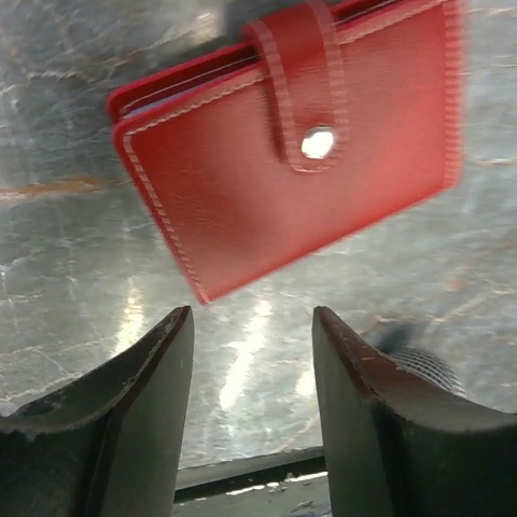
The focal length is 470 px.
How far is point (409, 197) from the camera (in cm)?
16.6
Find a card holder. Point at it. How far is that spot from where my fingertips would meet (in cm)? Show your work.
Where the fingertips would meet: pixel (252, 318), depth ≈ 14.9 cm
Card holder: pixel (287, 137), depth ≈ 12.9 cm
Forward = object depth − fingertip depth = 12.9 − 14.9 = -2.0 cm
Right of the fingertips ≈ 1.0 cm
Down from the fingertips ≈ -5.2 cm
Straight-line distance = √(forward² + right² + down²) = √((-2.0)² + 1.0² + (-5.2)²) = 5.7 cm
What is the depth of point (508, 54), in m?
0.167
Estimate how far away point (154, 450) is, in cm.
8.8
